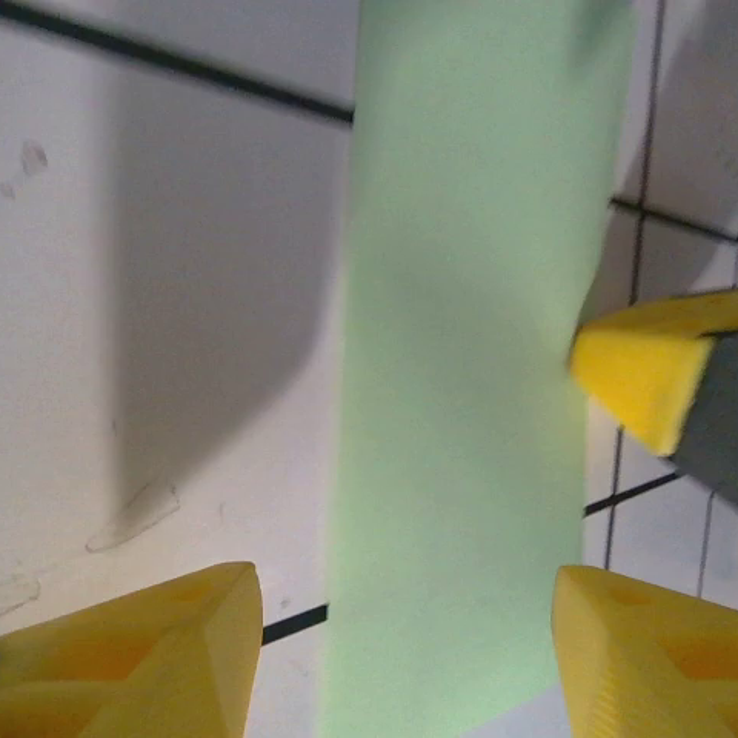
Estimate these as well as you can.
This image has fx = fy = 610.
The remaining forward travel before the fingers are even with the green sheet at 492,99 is 8.9 centimeters.
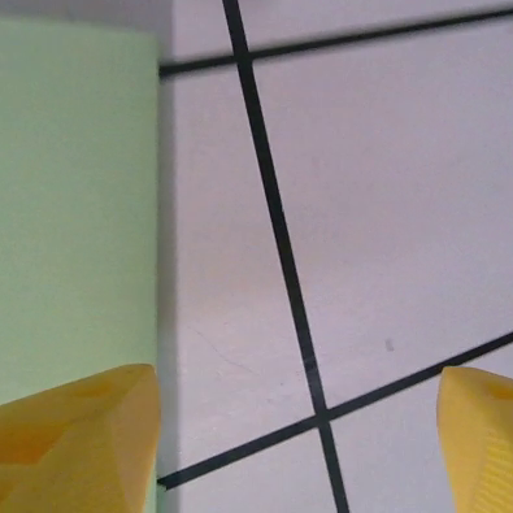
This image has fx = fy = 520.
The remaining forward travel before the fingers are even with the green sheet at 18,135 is 3.8 centimeters.
